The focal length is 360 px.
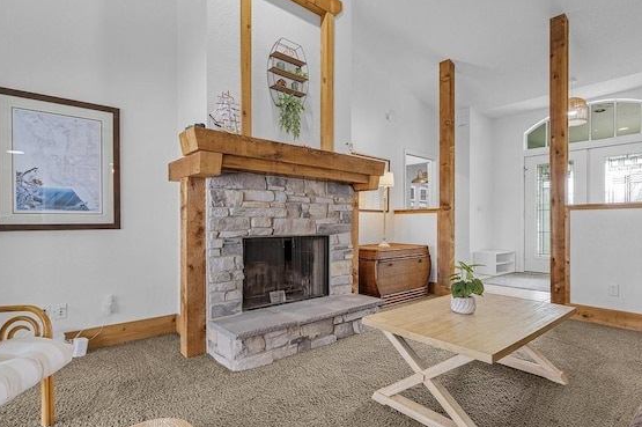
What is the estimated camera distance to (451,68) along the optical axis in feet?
15.2

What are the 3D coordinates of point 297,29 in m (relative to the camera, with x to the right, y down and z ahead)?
(-0.21, -1.74, 3.39)

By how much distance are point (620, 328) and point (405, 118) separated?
3765 mm

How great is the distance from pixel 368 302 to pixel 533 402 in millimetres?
1518

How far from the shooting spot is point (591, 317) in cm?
329

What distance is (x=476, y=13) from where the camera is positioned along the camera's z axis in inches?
151

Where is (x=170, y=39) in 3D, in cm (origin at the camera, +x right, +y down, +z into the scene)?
(-130, -151, 319)

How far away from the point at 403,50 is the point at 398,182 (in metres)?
1.81

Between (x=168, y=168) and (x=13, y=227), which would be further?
(x=168, y=168)

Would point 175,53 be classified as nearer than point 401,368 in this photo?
No

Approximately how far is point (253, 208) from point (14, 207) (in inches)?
62.3

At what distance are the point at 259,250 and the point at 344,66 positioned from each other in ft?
6.76

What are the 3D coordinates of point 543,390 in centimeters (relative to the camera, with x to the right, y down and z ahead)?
(127, 101, 196)

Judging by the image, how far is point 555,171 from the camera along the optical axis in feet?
11.6

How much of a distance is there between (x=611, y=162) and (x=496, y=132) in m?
1.91

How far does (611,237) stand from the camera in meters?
3.22

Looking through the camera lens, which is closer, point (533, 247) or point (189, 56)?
point (189, 56)

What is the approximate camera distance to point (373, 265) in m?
3.99

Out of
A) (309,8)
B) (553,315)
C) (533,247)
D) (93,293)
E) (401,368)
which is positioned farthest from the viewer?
(533,247)

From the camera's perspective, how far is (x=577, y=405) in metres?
1.80

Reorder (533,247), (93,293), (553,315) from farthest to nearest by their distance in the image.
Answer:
1. (533,247)
2. (93,293)
3. (553,315)

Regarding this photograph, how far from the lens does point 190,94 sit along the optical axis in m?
2.97

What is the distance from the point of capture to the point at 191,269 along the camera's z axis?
104 inches
